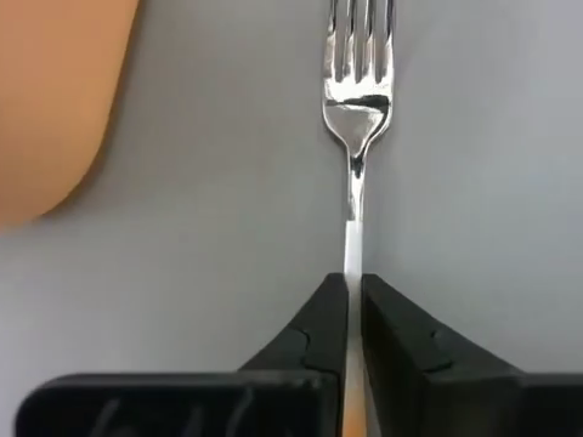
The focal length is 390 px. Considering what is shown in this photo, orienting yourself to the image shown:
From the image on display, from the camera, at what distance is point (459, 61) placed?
109 mm

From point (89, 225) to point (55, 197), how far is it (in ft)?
0.039

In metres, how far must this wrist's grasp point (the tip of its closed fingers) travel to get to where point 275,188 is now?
0.036

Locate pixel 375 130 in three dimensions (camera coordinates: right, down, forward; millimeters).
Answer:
(23, -24, 106)

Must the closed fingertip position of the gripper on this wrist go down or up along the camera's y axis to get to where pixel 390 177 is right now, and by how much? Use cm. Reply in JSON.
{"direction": "up", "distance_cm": 3.1}

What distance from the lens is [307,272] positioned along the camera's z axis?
0.342 feet

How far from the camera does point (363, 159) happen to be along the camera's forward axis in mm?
106

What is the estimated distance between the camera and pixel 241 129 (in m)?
0.113

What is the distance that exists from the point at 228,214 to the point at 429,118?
0.062 meters

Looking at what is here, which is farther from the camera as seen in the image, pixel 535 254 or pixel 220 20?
pixel 220 20

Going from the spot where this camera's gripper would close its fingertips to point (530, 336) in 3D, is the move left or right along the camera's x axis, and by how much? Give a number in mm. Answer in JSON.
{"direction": "right", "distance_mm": 42}

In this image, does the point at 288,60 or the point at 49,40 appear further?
the point at 288,60

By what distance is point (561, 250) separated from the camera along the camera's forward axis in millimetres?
97

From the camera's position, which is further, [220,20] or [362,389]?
[220,20]

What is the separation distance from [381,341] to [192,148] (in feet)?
0.243

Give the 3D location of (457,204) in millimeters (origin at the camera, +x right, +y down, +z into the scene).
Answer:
(44, -4, 102)

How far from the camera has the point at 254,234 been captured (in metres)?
0.108

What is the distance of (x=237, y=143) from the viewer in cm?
11.3

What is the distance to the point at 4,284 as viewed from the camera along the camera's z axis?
114mm

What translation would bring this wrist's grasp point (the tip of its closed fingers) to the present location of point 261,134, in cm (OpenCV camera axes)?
(-2.6, -4.4, 0.4)

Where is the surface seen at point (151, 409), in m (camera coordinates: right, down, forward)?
(-0.013, 0.017, 0.036)

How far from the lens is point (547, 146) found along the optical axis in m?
0.101

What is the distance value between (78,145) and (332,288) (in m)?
0.078

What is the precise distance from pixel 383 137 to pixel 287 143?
2.7 centimetres

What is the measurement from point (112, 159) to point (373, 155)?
7.5cm
